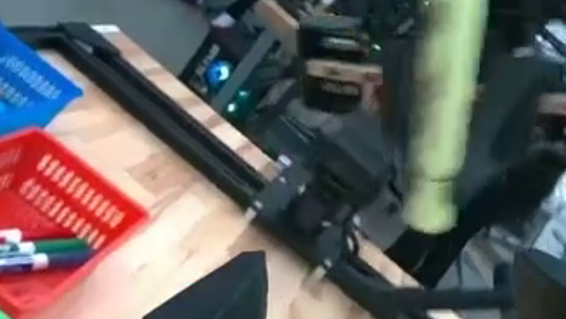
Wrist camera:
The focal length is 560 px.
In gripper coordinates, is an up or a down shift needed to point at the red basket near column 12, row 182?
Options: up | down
down
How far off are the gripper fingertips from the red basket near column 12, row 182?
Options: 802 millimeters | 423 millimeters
423 millimeters
